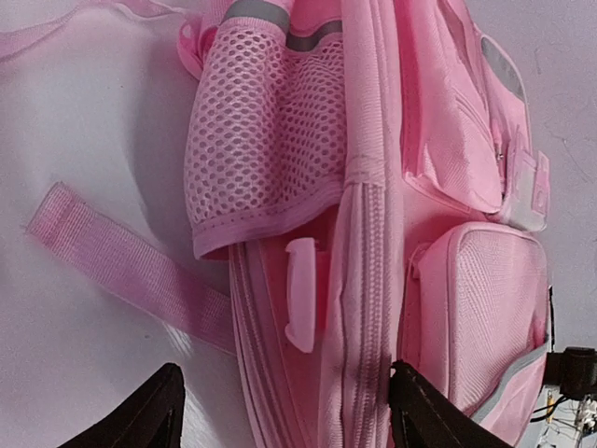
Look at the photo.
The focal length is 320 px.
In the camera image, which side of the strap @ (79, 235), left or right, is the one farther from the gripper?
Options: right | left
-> left
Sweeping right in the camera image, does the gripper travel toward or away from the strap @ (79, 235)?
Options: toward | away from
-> away from
